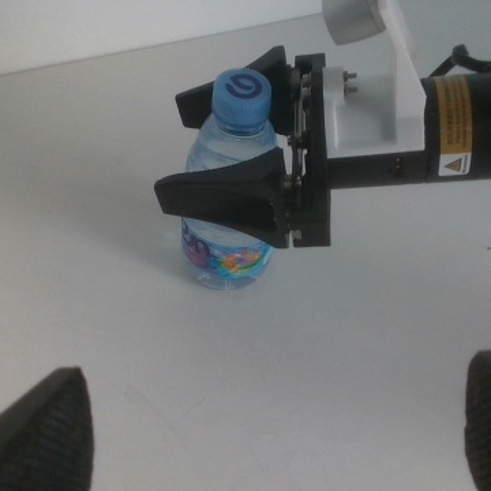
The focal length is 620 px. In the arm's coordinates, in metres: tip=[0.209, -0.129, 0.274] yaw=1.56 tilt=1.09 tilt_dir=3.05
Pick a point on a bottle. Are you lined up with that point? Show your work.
Bottle: at (232, 146)
Spot straight below the gripper: below the image
Offset right in the image ≈ -0.004 m
Offset up in the image ≈ 0.211 m
Image right, in the arm's axes = (cos(yaw), sin(yaw)) = (cos(1.56), sin(1.56)) = (0.011, 1.000)
Image up, in the arm's axes = (-sin(yaw), cos(yaw)) = (-1.000, 0.011)
Move = offset right × image right + offset up × image up = -0.004 × (0.011, 1.000) + 0.211 × (-1.000, 0.011) = (-0.211, -0.002) m
Goal = tip + move = (0.209, -0.129) + (-0.211, -0.002) = (-0.002, -0.131) m
Length of the move = √((-0.211)² + (-0.002)²) = 0.211 m
Lined up (within 0.02 m)? 0.211 ≥ 0.02, so no
